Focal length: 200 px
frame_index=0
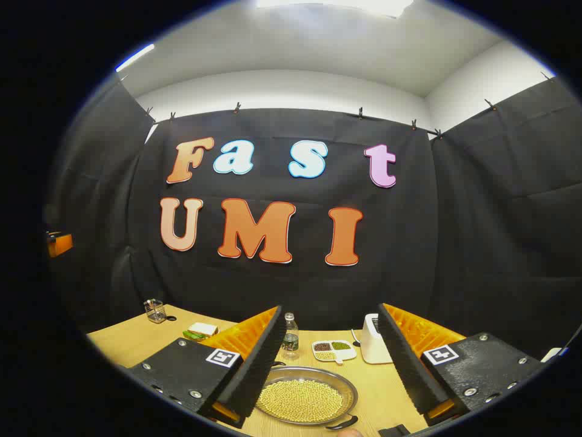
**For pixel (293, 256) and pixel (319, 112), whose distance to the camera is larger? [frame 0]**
Pixel (319, 112)

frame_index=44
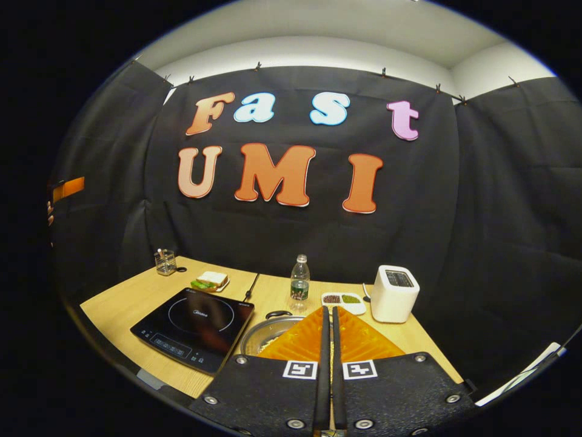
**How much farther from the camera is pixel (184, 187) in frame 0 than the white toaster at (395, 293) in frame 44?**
488 mm

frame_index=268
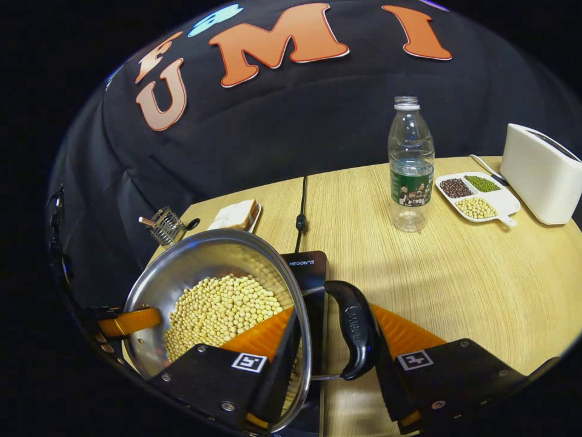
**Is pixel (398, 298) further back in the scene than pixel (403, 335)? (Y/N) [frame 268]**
Y

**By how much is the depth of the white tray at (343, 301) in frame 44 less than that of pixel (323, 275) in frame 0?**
223 mm

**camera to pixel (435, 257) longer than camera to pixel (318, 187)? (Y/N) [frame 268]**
N

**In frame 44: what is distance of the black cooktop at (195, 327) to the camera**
370 mm

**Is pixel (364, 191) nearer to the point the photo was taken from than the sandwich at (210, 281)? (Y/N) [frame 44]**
N

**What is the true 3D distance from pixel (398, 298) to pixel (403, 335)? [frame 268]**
129 mm

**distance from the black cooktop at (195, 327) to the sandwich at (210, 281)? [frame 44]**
282 mm

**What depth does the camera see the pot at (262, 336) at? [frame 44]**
374 mm

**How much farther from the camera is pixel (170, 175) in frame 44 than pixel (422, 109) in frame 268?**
601 mm

